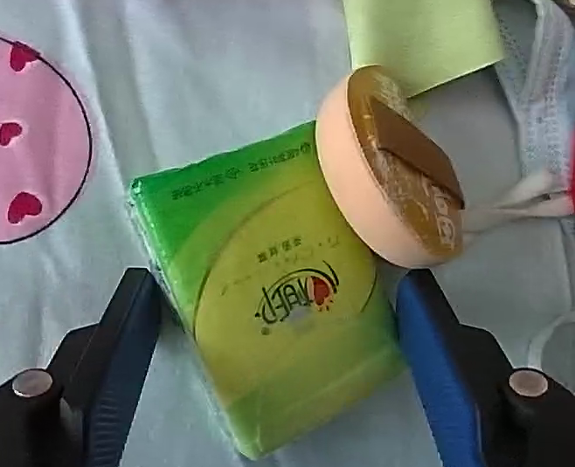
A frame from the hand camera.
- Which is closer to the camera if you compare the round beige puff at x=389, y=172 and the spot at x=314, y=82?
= round beige puff at x=389, y=172
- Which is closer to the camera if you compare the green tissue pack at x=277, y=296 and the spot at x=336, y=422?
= green tissue pack at x=277, y=296
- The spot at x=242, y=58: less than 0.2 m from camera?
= Yes.
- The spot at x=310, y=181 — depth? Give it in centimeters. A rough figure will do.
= 11
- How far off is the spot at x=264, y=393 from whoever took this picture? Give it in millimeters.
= 107
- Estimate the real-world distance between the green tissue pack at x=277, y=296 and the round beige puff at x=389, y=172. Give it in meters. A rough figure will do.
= 0.03
